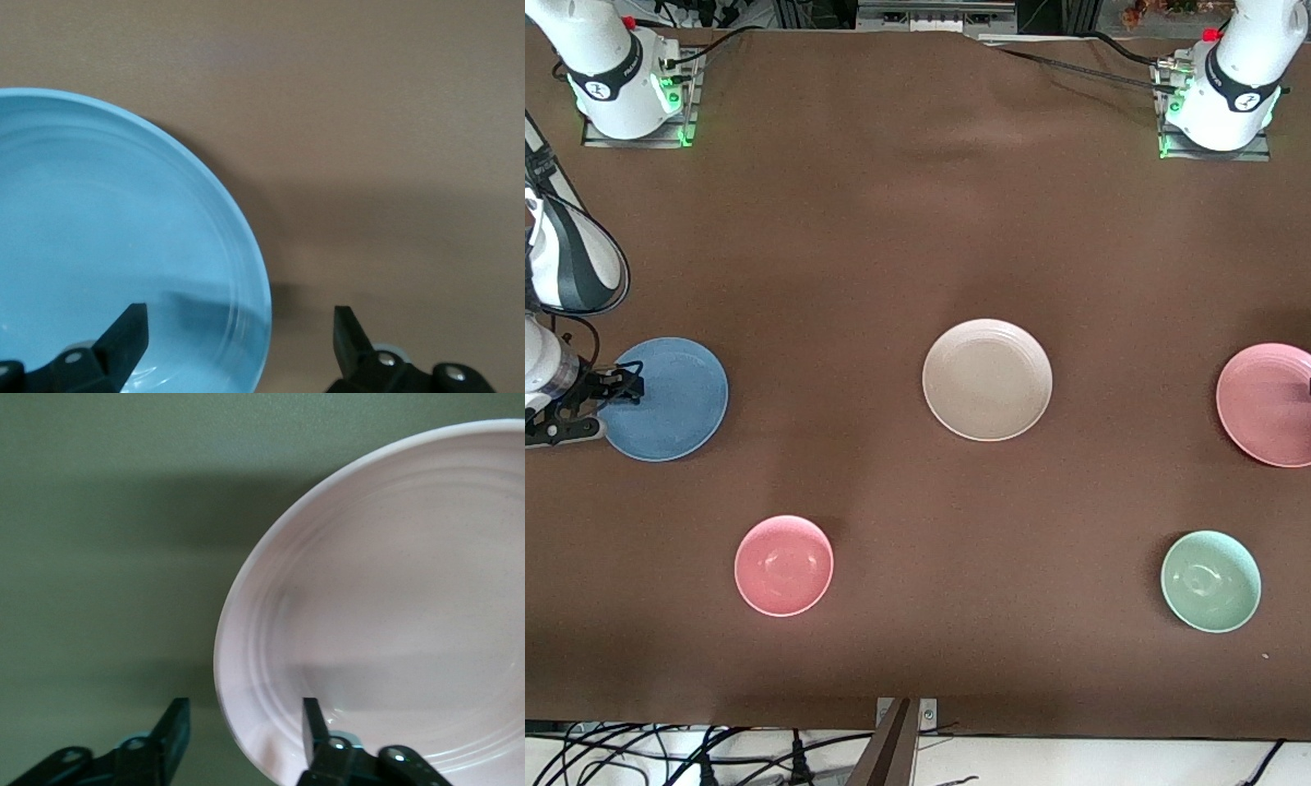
Input: The blue plate at (105, 245) is on the left or the right of the end effector?
Output: left
